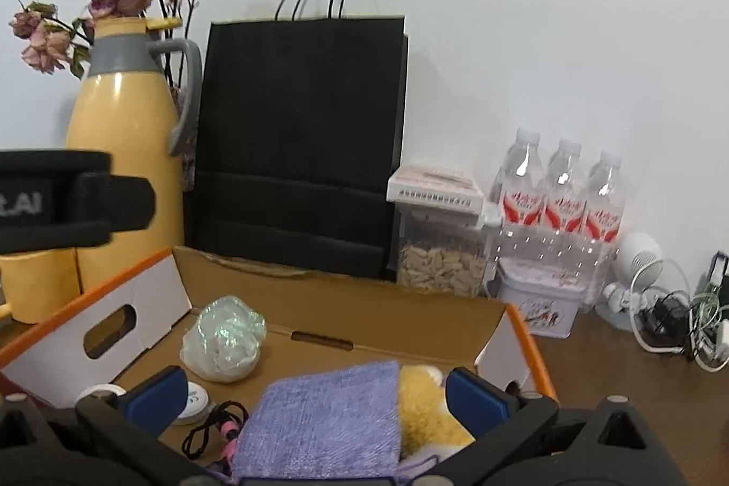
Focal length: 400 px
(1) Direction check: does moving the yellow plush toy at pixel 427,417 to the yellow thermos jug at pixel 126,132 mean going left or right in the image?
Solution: Left
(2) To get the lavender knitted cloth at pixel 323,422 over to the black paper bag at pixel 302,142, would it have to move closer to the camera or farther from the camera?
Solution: Farther
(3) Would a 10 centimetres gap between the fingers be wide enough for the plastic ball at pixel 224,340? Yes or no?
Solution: Yes
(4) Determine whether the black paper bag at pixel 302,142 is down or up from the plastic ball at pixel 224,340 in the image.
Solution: Up
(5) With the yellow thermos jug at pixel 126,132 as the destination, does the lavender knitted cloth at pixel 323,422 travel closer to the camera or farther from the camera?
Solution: Farther
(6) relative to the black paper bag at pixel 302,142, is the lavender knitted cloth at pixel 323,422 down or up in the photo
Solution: Down
